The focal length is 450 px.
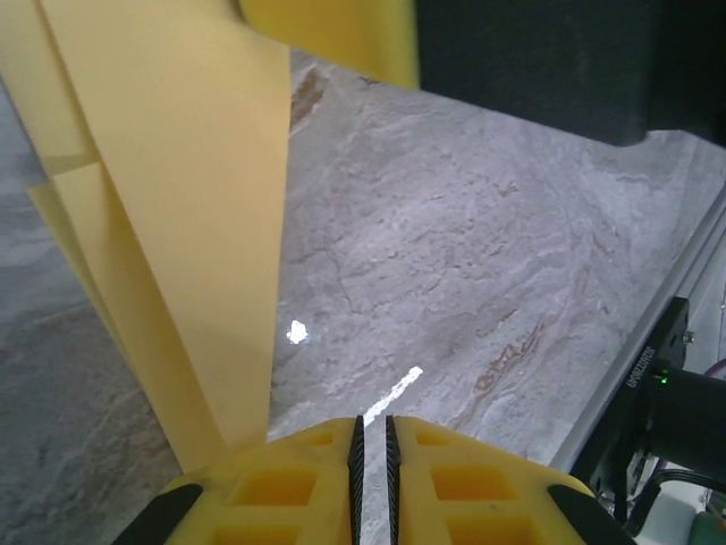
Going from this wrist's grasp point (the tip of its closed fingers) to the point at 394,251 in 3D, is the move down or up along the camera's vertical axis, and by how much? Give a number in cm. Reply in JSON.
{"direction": "up", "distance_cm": 4.1}

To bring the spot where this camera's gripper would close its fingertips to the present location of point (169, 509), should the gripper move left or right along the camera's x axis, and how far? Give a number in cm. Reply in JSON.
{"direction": "left", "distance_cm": 2.7}

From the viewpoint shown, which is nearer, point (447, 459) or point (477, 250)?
point (447, 459)

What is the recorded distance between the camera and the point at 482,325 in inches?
6.21

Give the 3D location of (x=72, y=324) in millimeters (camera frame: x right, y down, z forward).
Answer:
(-47, 8, 71)

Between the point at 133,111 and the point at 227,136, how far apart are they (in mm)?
17

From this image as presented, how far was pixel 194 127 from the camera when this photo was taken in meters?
0.079

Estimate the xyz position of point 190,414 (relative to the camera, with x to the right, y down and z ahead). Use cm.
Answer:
(-3.5, 2.8, 8.6)

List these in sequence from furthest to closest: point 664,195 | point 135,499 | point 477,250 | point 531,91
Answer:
point 664,195 → point 477,250 → point 135,499 → point 531,91

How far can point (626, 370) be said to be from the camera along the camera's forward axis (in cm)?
29.5

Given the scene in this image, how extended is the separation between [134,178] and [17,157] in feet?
0.051

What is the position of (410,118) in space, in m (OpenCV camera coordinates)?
(0.011, -0.041, 0.117)

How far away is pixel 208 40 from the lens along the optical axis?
0.255 feet

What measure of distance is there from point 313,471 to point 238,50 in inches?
2.93

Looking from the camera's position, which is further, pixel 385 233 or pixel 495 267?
pixel 495 267

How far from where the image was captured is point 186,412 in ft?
0.280

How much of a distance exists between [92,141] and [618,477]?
13.12 inches

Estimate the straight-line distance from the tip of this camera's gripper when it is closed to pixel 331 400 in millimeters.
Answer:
23

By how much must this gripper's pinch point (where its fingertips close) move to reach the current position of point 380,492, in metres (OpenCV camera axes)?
(0.002, 0.030, 0.039)

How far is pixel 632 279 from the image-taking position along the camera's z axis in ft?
0.895

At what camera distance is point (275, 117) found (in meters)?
0.090

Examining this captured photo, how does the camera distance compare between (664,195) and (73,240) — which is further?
(664,195)

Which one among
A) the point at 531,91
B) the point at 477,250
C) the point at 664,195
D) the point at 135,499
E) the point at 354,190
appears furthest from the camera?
the point at 664,195

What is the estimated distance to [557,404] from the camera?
0.218m

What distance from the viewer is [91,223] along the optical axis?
0.230 ft

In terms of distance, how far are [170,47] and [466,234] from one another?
98mm

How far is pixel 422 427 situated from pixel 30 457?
6.4 centimetres
